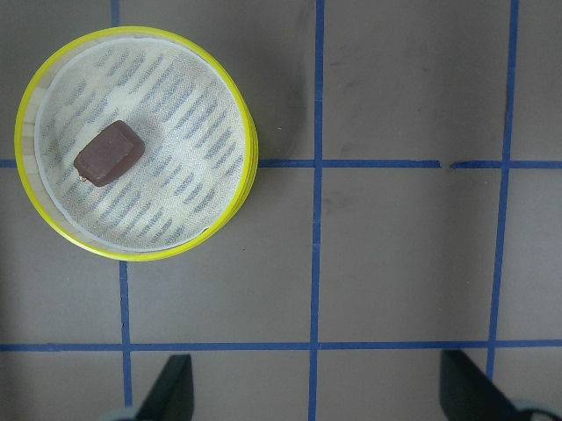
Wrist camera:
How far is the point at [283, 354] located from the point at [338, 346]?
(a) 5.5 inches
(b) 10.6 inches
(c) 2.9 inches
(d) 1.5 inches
c
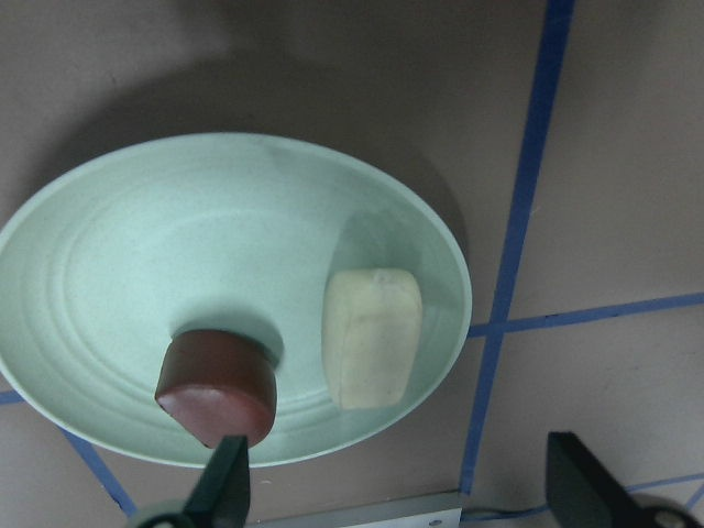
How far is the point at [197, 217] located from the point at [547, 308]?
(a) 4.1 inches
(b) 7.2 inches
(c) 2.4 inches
b
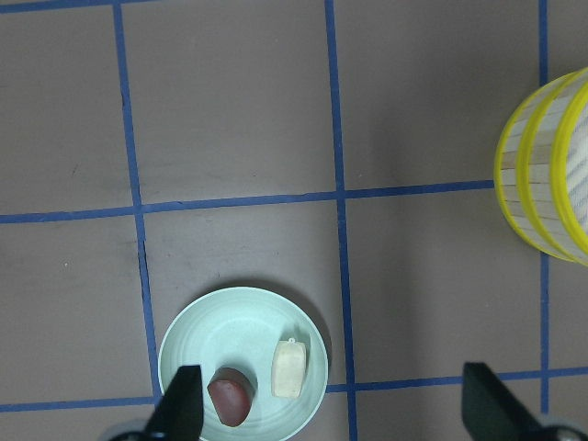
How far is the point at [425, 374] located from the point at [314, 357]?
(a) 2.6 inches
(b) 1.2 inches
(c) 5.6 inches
c
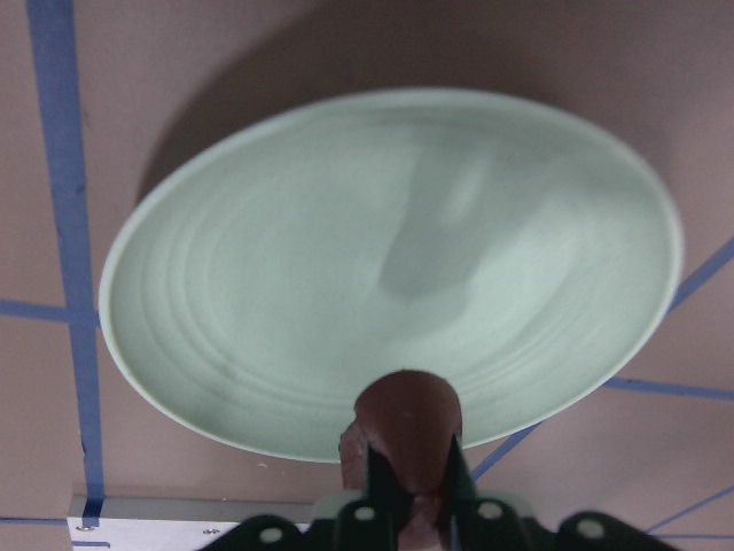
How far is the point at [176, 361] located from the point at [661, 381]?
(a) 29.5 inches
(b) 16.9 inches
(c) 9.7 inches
c
